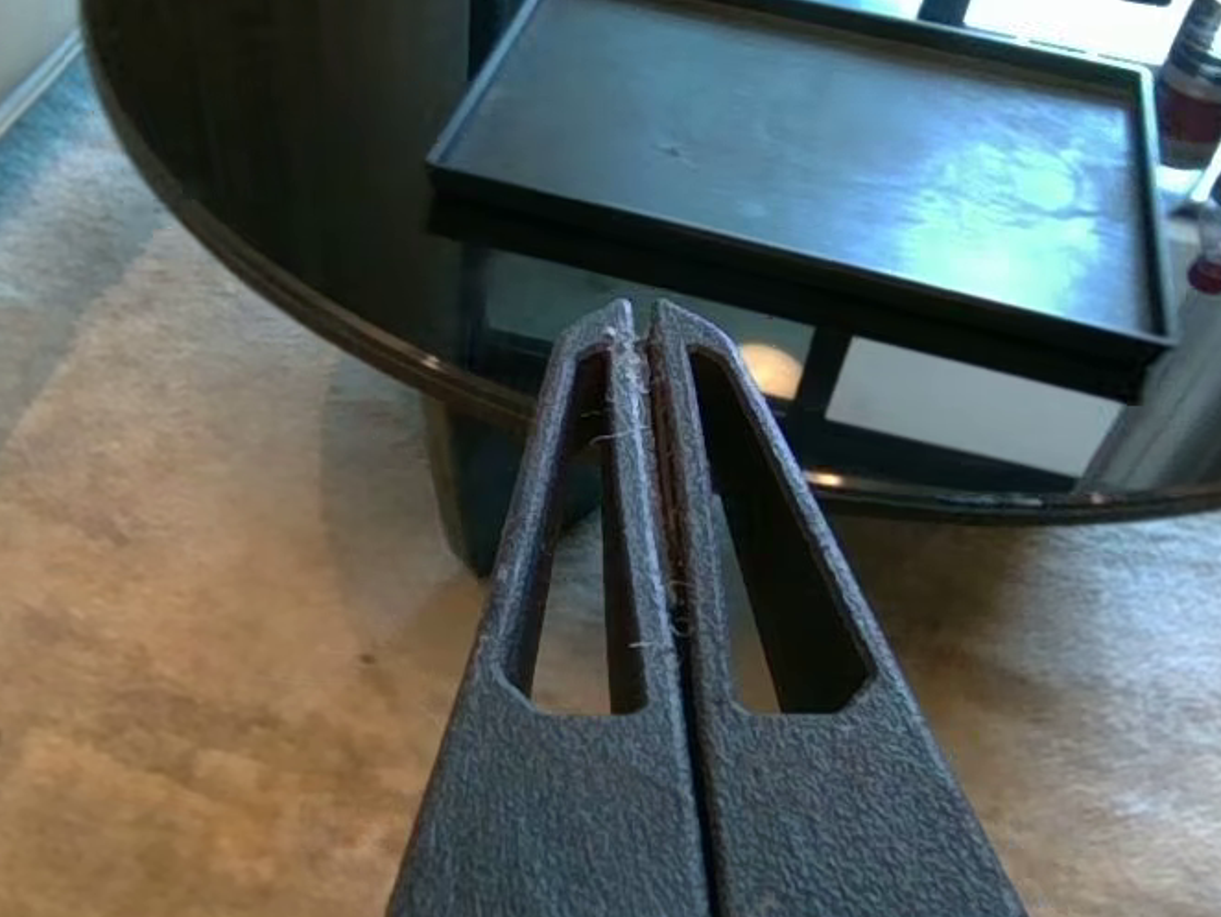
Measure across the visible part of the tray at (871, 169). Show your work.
Actual span ≈ 36.8 cm
Opposite edges: (481, 73), (1163, 242)
Apparent span = √((1163 - 481)² + (242 - 73)²) = 703 px
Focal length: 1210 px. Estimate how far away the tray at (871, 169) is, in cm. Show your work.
Depth = focal length × actual span / apparent span = 1210 × 36.8 / 703 = 63.3 cm
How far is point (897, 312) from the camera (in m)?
0.57
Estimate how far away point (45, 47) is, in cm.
116.9
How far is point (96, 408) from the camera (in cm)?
107.1
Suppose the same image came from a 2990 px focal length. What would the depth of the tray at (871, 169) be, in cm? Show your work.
Depth = focal length × actual span / apparent span = 2990 × 36.8 / 703 = 156.5 cm
